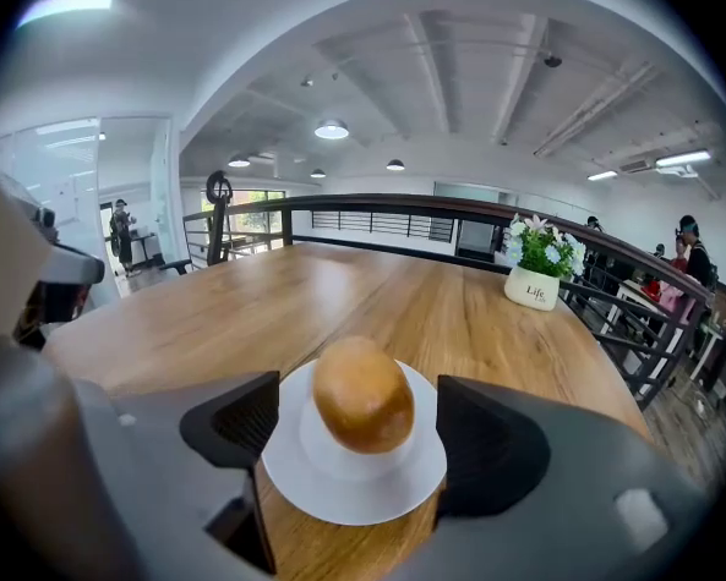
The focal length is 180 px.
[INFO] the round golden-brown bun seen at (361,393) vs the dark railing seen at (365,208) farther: The dark railing
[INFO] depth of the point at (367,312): 302 millimetres
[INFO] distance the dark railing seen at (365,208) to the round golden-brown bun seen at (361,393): 806 millimetres
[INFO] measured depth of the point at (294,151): 4328 millimetres
